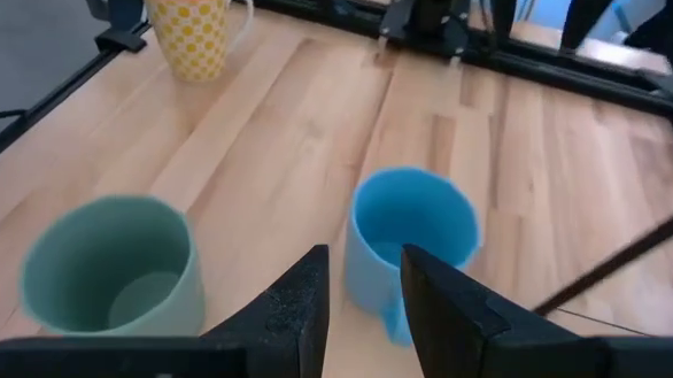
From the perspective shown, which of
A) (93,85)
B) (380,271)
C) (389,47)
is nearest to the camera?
(380,271)

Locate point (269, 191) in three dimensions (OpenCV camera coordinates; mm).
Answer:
(-65, 2, 362)

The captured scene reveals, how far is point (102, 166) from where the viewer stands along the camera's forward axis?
0.35 m

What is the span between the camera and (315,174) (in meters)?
0.38

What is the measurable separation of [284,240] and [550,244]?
262 millimetres

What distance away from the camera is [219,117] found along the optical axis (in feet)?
1.36

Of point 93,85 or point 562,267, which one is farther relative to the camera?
point 93,85

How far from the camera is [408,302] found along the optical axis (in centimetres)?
9.7

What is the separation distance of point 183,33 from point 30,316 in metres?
0.31

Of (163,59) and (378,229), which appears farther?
(163,59)

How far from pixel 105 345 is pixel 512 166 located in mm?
455

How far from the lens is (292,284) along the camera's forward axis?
0.08 m

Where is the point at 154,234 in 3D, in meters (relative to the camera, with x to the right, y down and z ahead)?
(-0.124, 0.031, 0.251)

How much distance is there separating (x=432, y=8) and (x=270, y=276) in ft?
1.39

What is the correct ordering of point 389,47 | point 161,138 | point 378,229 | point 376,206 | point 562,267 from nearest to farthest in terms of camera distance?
1. point 376,206
2. point 378,229
3. point 562,267
4. point 161,138
5. point 389,47

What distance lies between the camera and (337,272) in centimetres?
31.8

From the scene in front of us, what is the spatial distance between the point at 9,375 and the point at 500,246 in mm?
376

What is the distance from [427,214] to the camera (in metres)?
0.29

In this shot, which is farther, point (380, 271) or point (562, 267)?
point (562, 267)

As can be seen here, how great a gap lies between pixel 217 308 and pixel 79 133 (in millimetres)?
245

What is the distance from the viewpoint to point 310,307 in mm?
67

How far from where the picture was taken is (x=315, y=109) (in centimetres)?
44.3

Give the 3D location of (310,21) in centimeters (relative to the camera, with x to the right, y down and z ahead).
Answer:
(-3.9, -25.4, 56.2)
